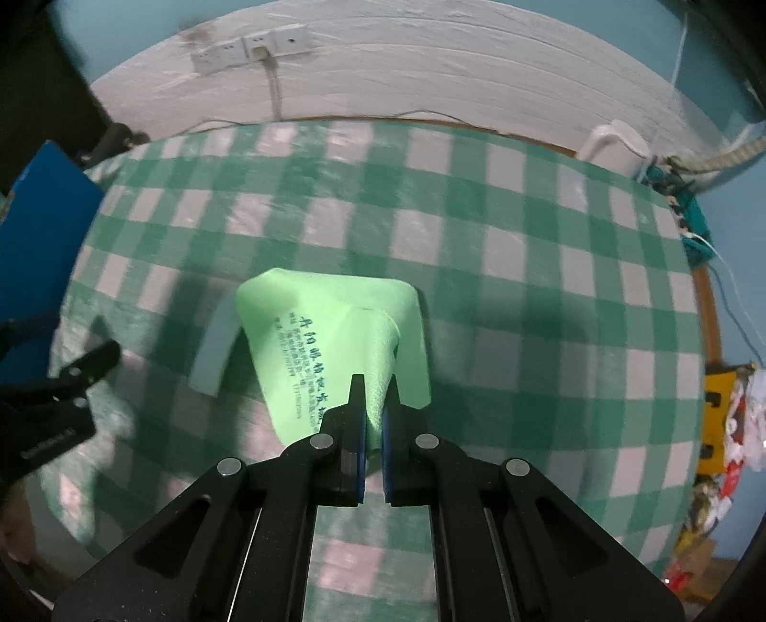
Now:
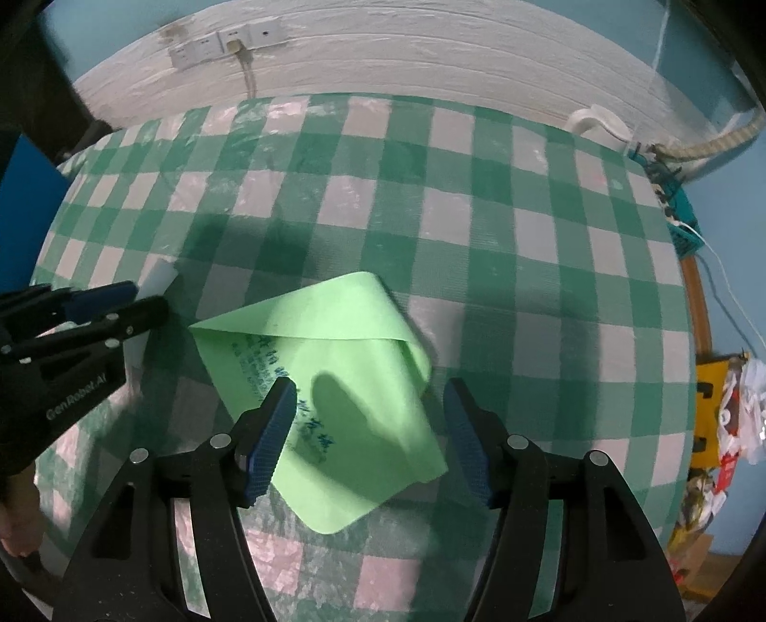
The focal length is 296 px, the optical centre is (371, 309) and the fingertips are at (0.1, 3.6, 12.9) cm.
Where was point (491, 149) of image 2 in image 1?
[539, 187]
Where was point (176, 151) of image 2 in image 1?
[230, 170]
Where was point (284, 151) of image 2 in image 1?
[349, 179]
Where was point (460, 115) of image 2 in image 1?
[510, 150]
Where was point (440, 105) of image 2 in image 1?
[493, 140]
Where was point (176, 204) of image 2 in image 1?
[236, 226]
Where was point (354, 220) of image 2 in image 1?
[426, 256]
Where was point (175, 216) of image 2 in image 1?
[235, 239]
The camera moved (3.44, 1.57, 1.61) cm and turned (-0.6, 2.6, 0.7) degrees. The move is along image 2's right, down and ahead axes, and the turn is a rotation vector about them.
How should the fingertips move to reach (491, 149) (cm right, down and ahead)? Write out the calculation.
In image 1: (539, 187)
Lens distortion: too large to triangulate
Depth: about 17.2 cm
Right of the camera: about 8.4 cm
Down from the camera: about -11.2 cm
Offset = (right, down, depth) - fingertips = (8.4, -11.2, 17.2) - (0.1, 3.6, 12.9) = (8.3, -14.8, 4.3) cm
Between the fingers? no
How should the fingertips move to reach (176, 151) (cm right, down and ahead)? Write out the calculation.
In image 1: (230, 170)
Lens distortion: too large to triangulate
Depth: about 17.8 cm
Right of the camera: about -15.9 cm
Down from the camera: about -13.0 cm
Offset = (right, down, depth) - fingertips = (-15.9, -13.0, 17.8) - (0.1, 3.6, 12.9) = (-16.0, -16.6, 4.9) cm
Between the fingers? no
